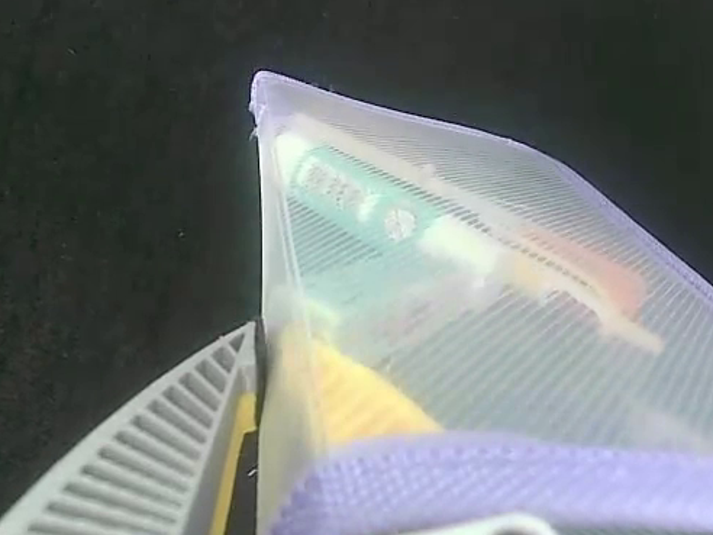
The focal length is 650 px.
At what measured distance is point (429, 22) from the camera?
34.1 cm

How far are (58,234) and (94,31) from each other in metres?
0.091

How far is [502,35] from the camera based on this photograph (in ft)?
1.157

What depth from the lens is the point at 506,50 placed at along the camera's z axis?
0.353 metres

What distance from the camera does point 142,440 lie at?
97mm

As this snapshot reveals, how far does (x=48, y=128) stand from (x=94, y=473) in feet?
0.773

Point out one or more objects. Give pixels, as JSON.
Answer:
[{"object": "stationery", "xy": [367, 205]}]

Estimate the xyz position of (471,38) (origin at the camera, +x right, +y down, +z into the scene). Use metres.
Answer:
(0.062, -0.122, 0.348)

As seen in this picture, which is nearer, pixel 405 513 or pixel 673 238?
pixel 405 513

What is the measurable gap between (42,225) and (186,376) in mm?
205

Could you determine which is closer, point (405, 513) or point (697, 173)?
point (405, 513)

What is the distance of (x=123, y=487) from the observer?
0.089m

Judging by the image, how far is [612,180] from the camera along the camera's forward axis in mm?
363

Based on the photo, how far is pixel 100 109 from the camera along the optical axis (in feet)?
0.950

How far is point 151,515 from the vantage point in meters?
0.087

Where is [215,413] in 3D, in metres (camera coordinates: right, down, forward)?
(-0.023, 0.024, 0.107)

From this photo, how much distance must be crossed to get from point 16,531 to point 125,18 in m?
0.263
